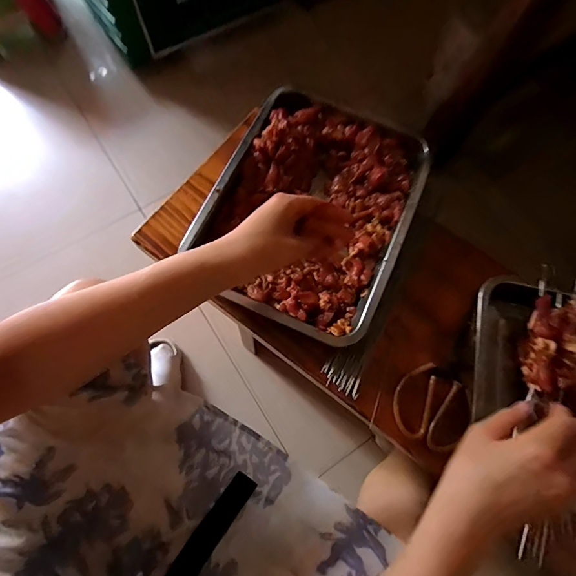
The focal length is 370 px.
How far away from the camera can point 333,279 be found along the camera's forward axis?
0.501m

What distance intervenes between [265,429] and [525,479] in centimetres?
68.4

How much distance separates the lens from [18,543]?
1.170 feet

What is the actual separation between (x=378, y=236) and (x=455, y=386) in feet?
0.731

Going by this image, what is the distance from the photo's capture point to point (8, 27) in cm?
113.8

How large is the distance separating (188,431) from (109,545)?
137 mm

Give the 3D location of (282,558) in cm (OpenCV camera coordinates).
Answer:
(-0.6, 30.7, 41.3)

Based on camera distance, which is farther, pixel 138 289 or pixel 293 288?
pixel 293 288

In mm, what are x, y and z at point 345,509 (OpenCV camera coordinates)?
(67, 258, 426)

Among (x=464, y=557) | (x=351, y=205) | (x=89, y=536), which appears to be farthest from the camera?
(x=351, y=205)

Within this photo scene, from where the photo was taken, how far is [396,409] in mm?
465

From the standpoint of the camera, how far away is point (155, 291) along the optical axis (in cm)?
32.5

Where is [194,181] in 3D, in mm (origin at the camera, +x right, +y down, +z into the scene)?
(-146, -167, 569)

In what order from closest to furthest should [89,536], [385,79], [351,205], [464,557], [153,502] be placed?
[464,557]
[89,536]
[153,502]
[351,205]
[385,79]

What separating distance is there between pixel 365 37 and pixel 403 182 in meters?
1.197

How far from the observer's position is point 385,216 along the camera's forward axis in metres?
0.527

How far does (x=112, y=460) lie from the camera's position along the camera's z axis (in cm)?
40.9

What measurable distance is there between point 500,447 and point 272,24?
4.642ft

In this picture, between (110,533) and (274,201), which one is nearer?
(274,201)

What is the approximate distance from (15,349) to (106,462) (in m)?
0.183

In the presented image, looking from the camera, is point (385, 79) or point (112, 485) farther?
point (385, 79)

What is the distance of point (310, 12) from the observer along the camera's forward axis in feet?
4.160

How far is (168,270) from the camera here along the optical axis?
12.65 inches
